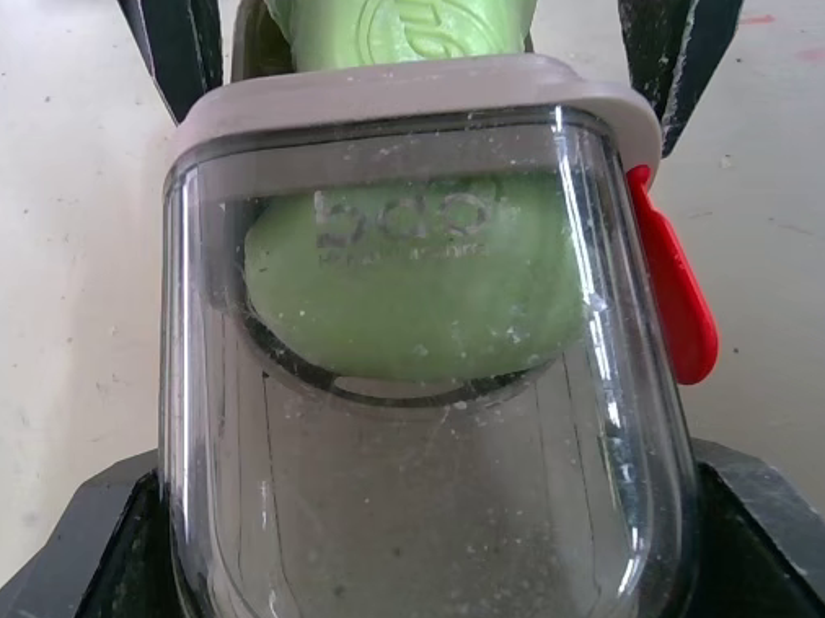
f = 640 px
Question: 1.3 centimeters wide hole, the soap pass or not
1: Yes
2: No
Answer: 2

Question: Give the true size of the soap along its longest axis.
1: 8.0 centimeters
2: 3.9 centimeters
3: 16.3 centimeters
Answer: 2

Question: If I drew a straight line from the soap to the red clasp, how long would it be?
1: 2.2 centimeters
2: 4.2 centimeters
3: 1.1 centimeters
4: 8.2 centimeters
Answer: 2

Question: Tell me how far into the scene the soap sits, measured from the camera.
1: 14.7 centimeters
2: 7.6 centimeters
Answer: 2

